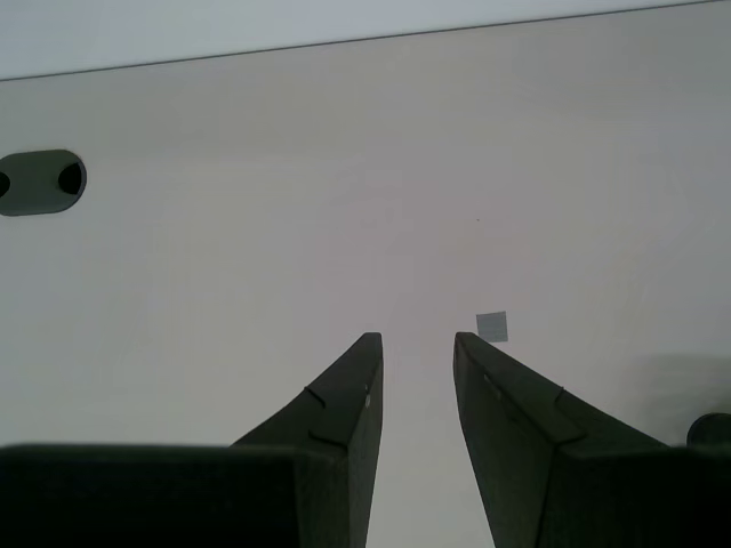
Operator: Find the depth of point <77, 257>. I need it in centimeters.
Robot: 42.5 cm.
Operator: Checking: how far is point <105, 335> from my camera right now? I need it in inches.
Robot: Roughly 16.1 in.
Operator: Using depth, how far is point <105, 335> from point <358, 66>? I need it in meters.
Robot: Estimated: 0.342 m.
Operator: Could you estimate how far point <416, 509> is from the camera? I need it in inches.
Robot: I'd say 13.8 in.
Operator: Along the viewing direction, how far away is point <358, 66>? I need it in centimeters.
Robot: It's roughly 42.1 cm from the lens.
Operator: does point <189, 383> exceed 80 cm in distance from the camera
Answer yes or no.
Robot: No
